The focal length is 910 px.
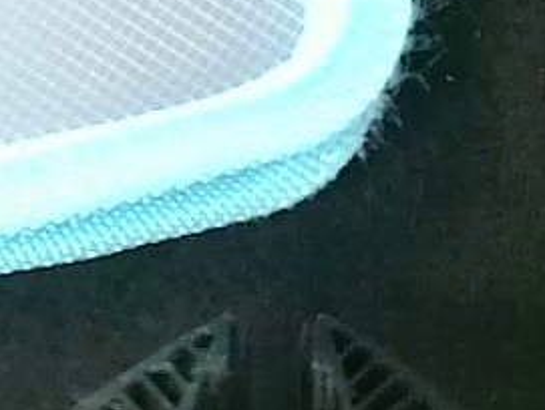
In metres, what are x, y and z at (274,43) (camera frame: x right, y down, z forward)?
(0.000, -0.027, 0.154)

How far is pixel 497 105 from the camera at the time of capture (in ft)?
0.511

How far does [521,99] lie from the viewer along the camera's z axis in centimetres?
15.6

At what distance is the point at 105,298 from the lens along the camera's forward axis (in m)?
0.156

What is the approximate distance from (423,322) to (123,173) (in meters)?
0.058

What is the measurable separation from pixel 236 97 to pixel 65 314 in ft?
0.173

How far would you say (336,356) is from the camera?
0.408ft

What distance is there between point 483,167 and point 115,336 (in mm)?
69

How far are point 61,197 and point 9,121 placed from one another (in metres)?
0.032

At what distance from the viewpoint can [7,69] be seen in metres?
0.155

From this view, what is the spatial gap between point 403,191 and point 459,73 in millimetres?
23

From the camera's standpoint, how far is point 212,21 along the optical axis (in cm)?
15.4

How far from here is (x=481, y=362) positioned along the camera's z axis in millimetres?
153

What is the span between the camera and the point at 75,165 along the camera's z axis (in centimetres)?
12.8

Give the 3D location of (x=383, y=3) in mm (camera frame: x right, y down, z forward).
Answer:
(16, -29, 133)

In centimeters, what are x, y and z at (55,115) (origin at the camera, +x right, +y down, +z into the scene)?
(-3.6, -1.5, 15.4)

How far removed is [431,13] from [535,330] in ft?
0.188

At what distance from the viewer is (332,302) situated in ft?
0.509
